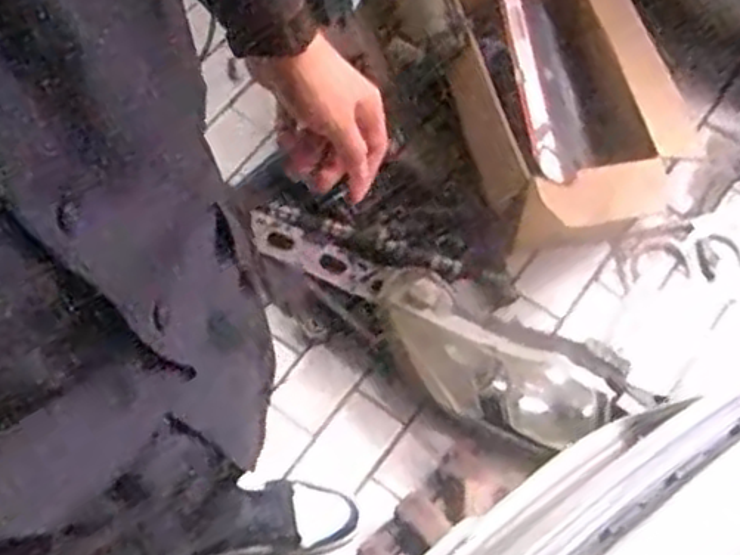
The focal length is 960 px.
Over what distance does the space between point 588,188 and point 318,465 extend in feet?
1.909

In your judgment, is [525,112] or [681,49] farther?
[681,49]

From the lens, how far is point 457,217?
1525 millimetres

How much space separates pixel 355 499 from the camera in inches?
56.44

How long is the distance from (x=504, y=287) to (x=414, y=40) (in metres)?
0.431

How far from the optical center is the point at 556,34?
4.971 ft

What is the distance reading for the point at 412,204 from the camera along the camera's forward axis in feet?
5.131

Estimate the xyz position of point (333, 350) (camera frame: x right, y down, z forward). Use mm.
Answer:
(-59, 116, 1529)

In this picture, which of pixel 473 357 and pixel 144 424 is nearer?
pixel 144 424

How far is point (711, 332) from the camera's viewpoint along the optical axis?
5.112ft

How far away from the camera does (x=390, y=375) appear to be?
1507 mm

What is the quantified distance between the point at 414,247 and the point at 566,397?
356 mm

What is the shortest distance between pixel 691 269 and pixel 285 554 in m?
0.812

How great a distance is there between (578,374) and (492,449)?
205 millimetres

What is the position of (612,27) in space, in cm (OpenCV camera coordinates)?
(38.3, -39.6, 150.7)

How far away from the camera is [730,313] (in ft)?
5.111

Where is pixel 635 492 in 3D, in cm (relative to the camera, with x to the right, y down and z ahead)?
(22.4, 18.1, 80.8)

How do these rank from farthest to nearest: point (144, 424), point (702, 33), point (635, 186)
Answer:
1. point (702, 33)
2. point (635, 186)
3. point (144, 424)

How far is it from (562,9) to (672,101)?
0.230 m

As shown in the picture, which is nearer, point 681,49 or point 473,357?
point 473,357

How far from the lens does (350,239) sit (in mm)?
1533

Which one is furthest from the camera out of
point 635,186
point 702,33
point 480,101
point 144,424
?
point 702,33

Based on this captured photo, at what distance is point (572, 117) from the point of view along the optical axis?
148.2 centimetres
